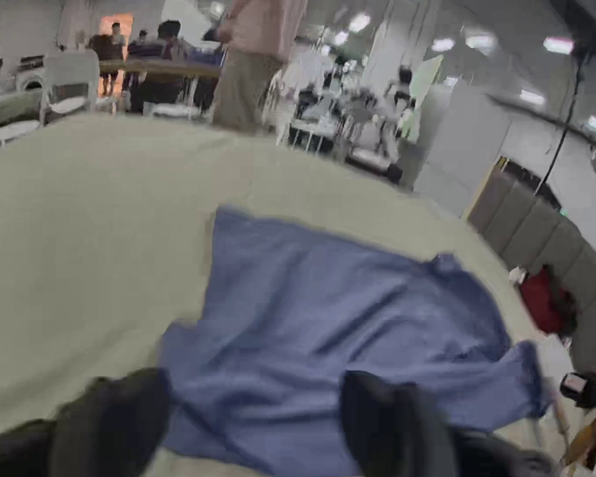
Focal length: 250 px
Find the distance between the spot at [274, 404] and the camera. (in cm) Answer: 17cm
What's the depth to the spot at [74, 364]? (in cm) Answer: 13cm
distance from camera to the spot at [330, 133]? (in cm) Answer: 359cm
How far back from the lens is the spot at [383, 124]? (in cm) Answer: 288cm
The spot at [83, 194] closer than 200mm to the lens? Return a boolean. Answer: false
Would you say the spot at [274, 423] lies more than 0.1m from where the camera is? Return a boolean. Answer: true
